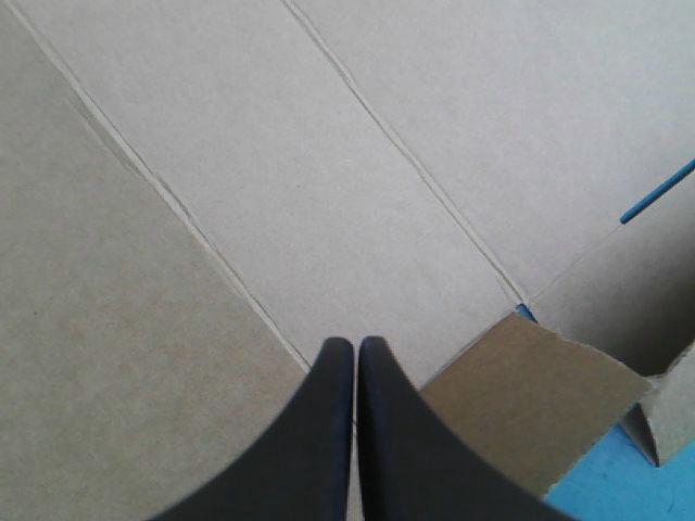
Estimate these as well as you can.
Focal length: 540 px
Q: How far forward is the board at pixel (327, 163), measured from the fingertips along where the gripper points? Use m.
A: 0.147
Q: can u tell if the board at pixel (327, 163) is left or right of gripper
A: left
